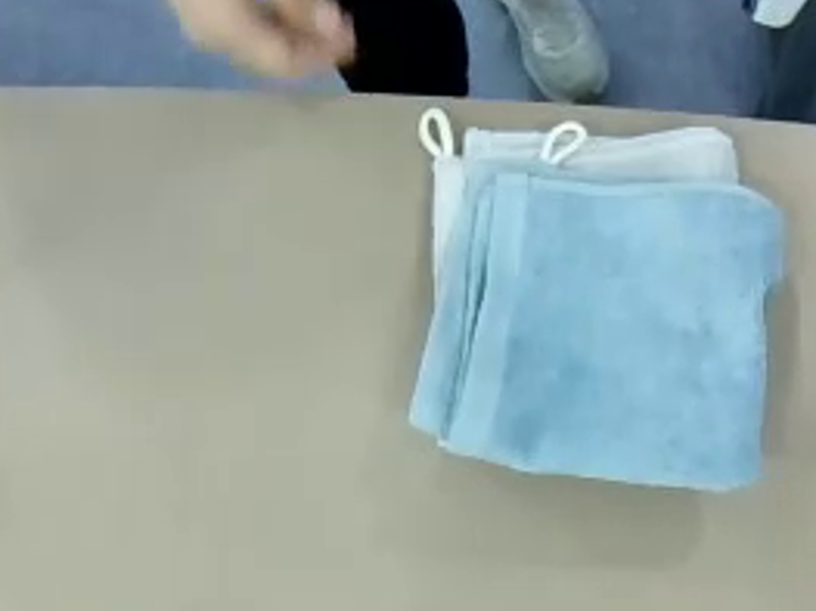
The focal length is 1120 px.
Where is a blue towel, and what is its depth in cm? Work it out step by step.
Position in the image: (600, 333)
Edges: (435, 305), (765, 343)
Span in the image = √((765 − 435)² + (343 − 305)²) = 332 px
Physical span ≈ 17.9 cm
Depth = focal length × physical span ÷ span in the image = 1120 × 17.9 ÷ 332 = 60.4 cm
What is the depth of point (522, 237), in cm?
61.1
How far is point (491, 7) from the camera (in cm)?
168.4
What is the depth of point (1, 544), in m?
0.668
